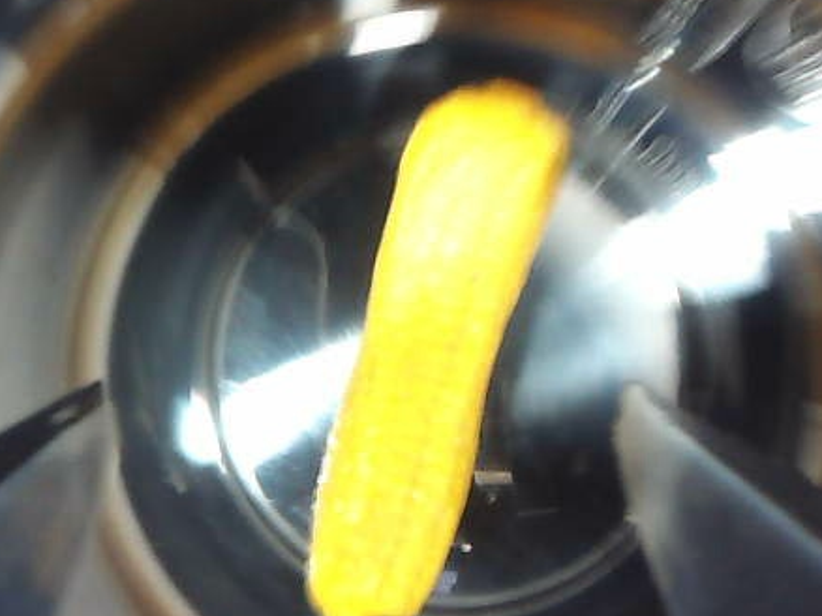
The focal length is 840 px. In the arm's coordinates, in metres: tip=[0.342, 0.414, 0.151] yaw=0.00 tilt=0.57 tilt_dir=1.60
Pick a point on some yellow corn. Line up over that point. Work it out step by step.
Yellow corn: pixel (445, 357)
Going straight down, the gripper lands at: (369, 404)
Error right in the picture ≈ 0.016 m
Error up in the picture ≈ 0.009 m
Picture right, in the arm's axes = (cos(yaw), sin(yaw)) = (cos(0.00), sin(0.00)) = (1.000, 0.000)
Picture up, in the arm's axes = (-sin(yaw), cos(yaw)) = (0.000, 1.000)
Move = error right * picture right + error up * picture up = 0.016 * (1.000, 0.000) + 0.009 * (0.000, 1.000) = (0.016, 0.009) m
Goal = tip + move = (0.342, 0.414) + (0.016, 0.009) = (0.358, 0.423) m
Length of the move = sqrt(0.016^2 + 0.009^2) = 0.018 m
Lined up to begin with (within 0.02 m)? 0.018 < 0.02, so yes
